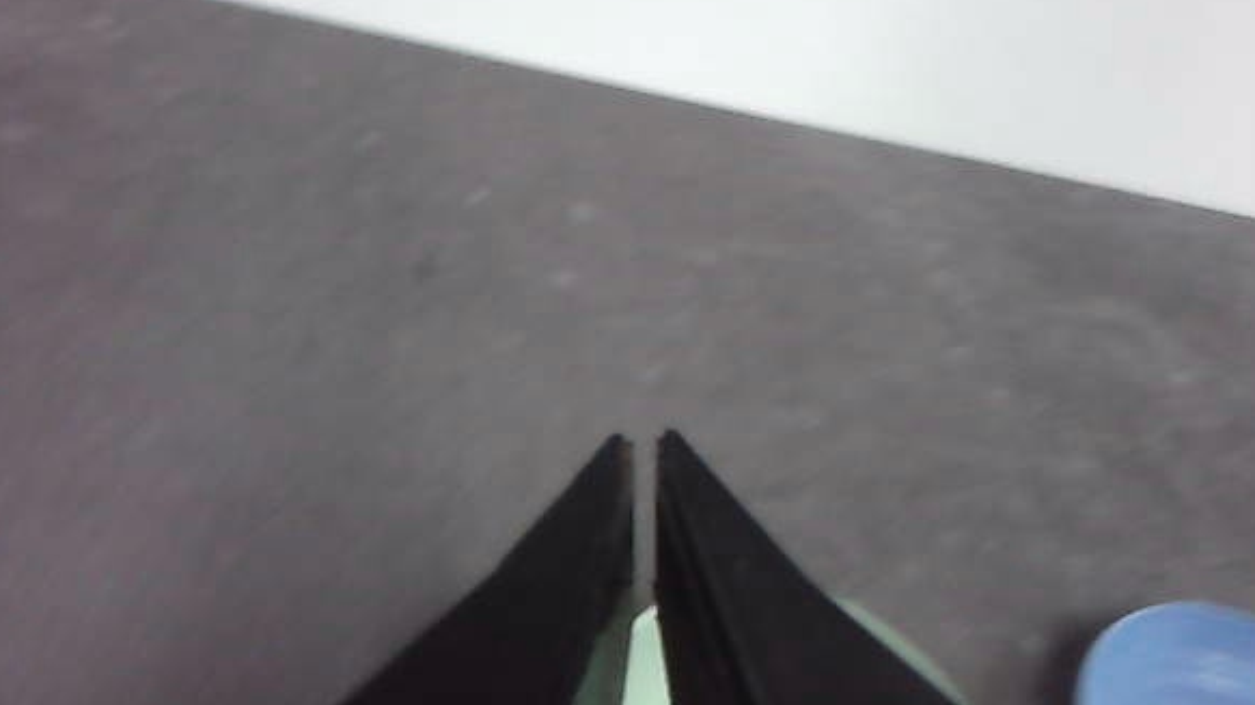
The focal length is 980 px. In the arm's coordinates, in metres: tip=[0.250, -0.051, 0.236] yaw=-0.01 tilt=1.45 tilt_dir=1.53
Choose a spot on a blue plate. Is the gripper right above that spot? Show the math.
Blue plate: at (1197, 680)
Spot straight below the gripper: below the picture
Error right in the picture ≈ 0.302 m
Error up in the picture ≈ 0.188 m
Picture right, in the arm's axes = (cos(yaw), sin(yaw)) = (cos(-0.01), sin(-0.01)) = (1.000, -0.010)
Picture up, in the arm's axes = (-sin(yaw), cos(yaw)) = (0.010, 1.000)
Move = error right × picture right + error up × picture up = 0.302 × (1.000, -0.010) + 0.188 × (0.010, 1.000) = (0.304, 0.185) m
Target = tip + move = (0.250, -0.051) + (0.304, 0.185) = (0.554, 0.134) m
Distance to move = √(0.304² + 0.185²) = 0.356 m
Lined up (within 0.02 m)? 0.356 ≥ 0.02, so no
